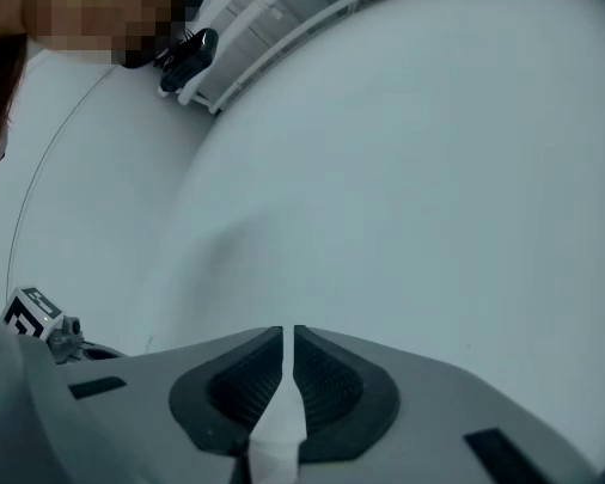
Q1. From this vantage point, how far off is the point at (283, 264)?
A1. Looks like 0.191 m.

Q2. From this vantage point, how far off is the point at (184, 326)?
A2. Looks like 0.282 m.

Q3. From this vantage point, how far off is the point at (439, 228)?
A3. Looks like 0.113 m.

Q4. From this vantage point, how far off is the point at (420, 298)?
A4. Looks like 0.107 m.

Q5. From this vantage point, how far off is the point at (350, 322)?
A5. Looks like 0.129 m.

